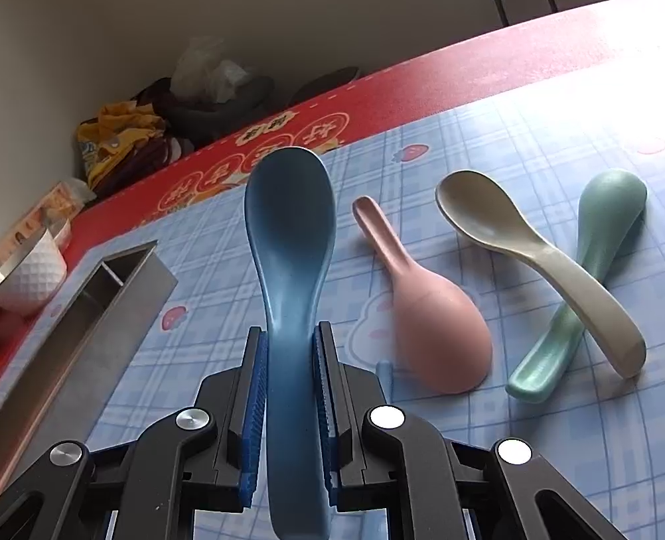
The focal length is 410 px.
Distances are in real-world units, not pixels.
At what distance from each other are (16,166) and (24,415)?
85.6 centimetres

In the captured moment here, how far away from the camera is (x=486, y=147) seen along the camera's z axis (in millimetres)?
266

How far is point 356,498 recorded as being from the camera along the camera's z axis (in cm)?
6.9

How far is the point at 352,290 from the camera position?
0.749 feet

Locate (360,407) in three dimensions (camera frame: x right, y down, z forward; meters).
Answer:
(0.007, 0.030, 0.087)

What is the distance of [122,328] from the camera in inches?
10.70

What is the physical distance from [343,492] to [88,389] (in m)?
0.241

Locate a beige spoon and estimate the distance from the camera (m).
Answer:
[514,247], 0.174 m

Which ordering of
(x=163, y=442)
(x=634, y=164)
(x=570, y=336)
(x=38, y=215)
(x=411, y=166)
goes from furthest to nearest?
(x=38, y=215), (x=411, y=166), (x=634, y=164), (x=570, y=336), (x=163, y=442)

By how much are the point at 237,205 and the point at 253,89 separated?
822 millimetres

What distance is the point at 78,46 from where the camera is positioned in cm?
99.2

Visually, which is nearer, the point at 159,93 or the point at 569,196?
the point at 569,196

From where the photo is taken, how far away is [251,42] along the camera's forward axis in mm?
1129

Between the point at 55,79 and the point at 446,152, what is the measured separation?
118.5cm

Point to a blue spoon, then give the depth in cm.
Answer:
[292,227], 15.0 cm

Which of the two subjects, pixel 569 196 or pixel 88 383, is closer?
pixel 569 196

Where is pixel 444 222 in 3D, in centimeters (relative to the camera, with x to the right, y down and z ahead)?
(6.6, -2.7, 23.3)

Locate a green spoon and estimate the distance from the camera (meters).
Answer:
(594, 254), 0.153 meters

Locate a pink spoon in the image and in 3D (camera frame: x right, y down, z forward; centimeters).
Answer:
(428, 314), at (4.0, 1.8, 16.7)

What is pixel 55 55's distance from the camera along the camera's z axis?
90.8 cm

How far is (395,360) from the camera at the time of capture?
0.181 meters
